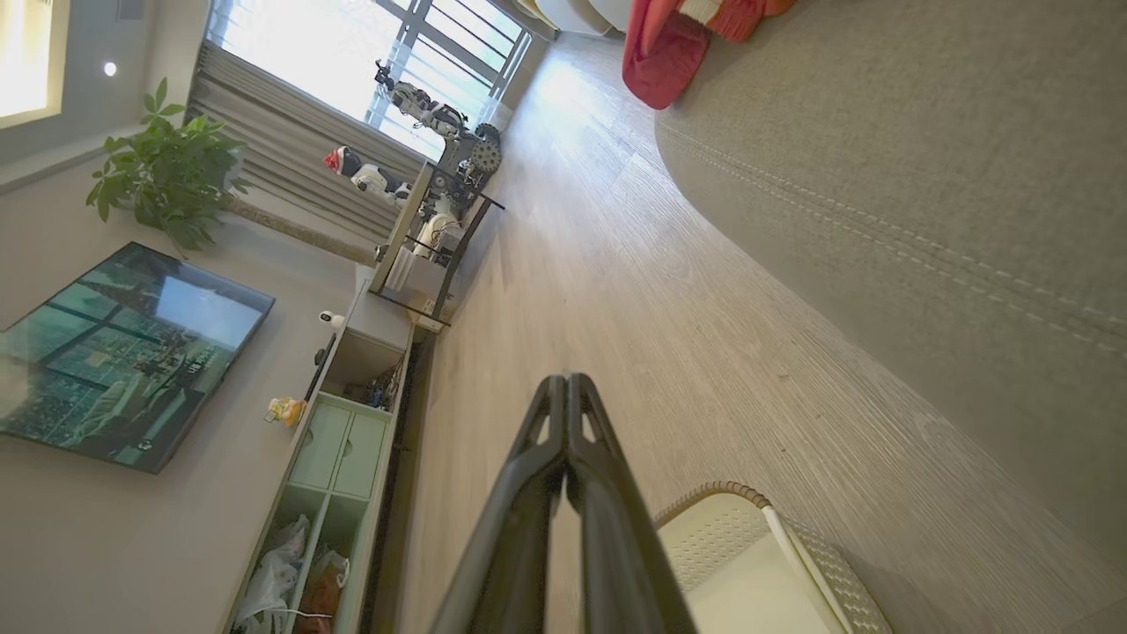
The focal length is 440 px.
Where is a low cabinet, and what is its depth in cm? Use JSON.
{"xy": [343, 450], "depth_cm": 174.4}
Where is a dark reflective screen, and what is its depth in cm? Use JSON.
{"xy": [131, 351], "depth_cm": 195.7}
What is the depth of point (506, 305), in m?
1.74
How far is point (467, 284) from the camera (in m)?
2.46
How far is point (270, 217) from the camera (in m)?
2.91
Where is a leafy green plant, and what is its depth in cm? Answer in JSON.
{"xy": [167, 177], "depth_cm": 288.4}
